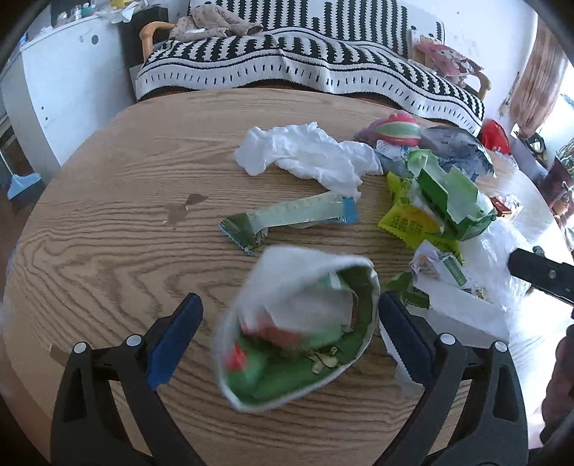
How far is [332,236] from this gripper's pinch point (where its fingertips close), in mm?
62

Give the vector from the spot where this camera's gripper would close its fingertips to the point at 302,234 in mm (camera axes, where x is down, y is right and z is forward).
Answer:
(-33, 12, 40)

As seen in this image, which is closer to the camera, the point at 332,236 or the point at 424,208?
the point at 424,208

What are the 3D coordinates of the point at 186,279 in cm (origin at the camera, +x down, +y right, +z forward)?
(3.3, -7.2, 14.2)

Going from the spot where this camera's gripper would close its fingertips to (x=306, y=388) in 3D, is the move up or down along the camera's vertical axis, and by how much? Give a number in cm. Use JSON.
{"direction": "down", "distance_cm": 4.0}

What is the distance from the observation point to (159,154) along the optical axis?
218 millimetres

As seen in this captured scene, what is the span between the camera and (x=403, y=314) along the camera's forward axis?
0.082 meters

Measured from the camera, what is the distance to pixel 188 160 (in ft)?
0.695

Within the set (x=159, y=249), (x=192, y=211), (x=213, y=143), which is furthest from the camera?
(x=213, y=143)

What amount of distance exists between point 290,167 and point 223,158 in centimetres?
7.7

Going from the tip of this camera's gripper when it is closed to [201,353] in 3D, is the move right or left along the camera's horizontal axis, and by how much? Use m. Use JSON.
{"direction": "left", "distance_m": 0.054}

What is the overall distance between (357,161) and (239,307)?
16.6cm

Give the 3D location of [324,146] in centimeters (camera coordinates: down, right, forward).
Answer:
(-7.9, 3.4, 18.8)

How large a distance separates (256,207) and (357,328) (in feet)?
0.403

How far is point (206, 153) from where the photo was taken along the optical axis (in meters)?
0.220

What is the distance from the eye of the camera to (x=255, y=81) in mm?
689

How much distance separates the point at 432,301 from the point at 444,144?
19.9 cm

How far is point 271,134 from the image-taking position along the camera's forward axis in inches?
7.46

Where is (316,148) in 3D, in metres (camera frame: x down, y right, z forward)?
(-0.076, 0.026, 0.189)

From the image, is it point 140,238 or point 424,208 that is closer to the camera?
point 424,208

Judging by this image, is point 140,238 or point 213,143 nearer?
point 140,238

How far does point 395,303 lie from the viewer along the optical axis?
0.091 metres

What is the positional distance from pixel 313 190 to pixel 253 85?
744mm

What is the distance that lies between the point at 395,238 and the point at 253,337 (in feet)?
0.476

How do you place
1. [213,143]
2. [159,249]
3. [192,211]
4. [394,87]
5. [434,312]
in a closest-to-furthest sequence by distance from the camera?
1. [434,312]
2. [159,249]
3. [192,211]
4. [213,143]
5. [394,87]

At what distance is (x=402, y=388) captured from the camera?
4.21 inches

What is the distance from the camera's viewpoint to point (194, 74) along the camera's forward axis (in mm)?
636
